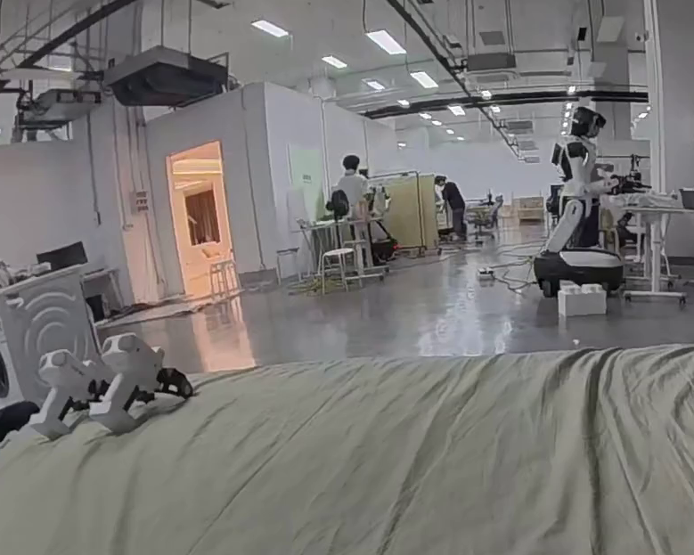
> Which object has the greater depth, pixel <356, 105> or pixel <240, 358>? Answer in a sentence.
Between pixel <356, 105> and pixel <240, 358>, the more distant from the lens is pixel <356, 105>.
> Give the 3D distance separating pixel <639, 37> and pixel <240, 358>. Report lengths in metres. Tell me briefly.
Straight-line distance, pixel <639, 37> to pixel <240, 358>: 6.23m.
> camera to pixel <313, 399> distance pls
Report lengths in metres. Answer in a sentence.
The camera is separated from pixel <313, 399> by 0.87m.
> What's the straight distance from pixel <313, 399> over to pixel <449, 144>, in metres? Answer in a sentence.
The actual distance between pixel <313, 399> and pixel <449, 144> is close to 6.65m.
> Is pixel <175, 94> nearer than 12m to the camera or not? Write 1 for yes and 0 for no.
1
